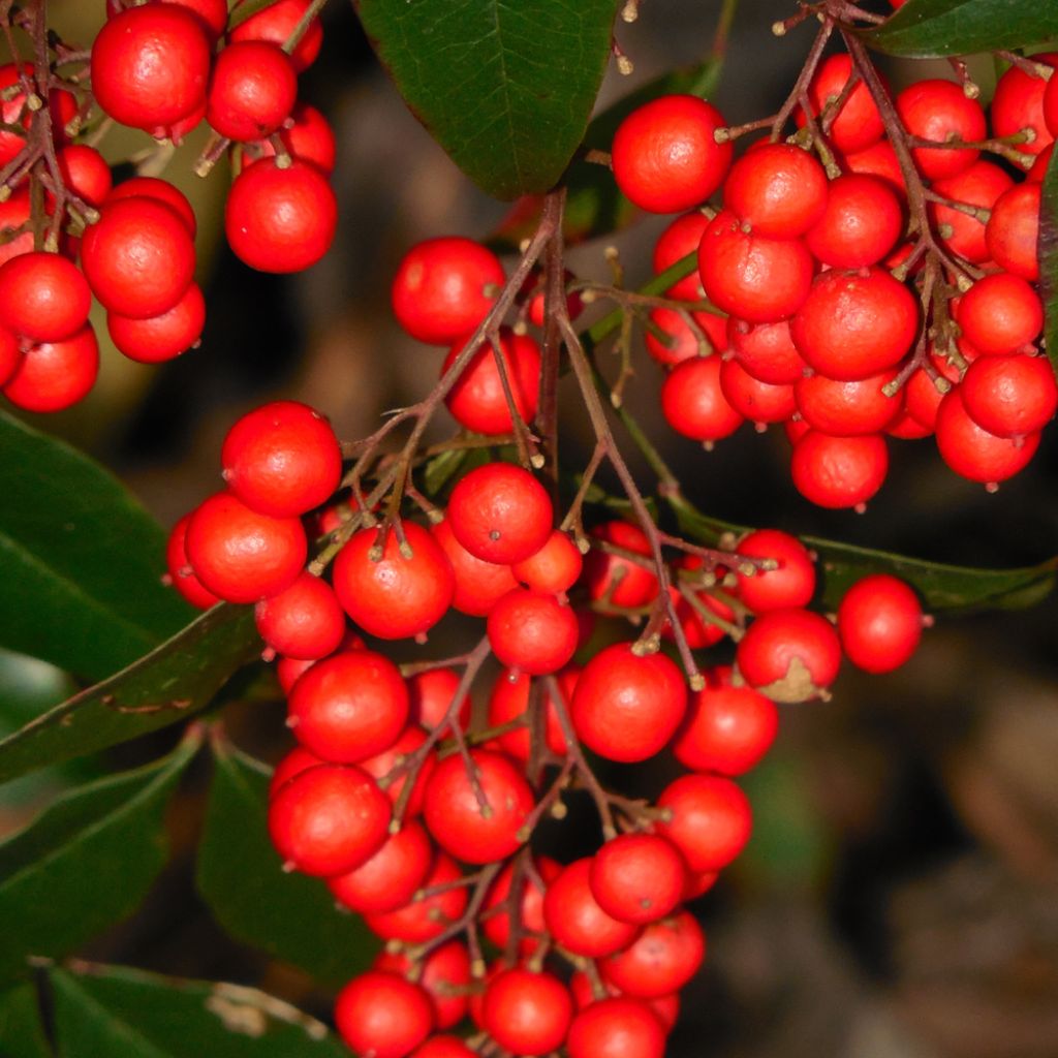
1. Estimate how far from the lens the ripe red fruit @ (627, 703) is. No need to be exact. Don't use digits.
One hundred thirty-four millimetres
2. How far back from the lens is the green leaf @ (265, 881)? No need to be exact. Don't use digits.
One hundred sixty-four millimetres
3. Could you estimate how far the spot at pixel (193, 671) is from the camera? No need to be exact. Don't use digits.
One hundred thirty-six millimetres
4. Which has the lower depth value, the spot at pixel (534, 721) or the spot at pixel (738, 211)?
The spot at pixel (738, 211)
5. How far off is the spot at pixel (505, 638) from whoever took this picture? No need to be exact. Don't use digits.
One hundred thirty-two millimetres
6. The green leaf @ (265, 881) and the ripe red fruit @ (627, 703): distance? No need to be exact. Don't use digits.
Forty-four millimetres
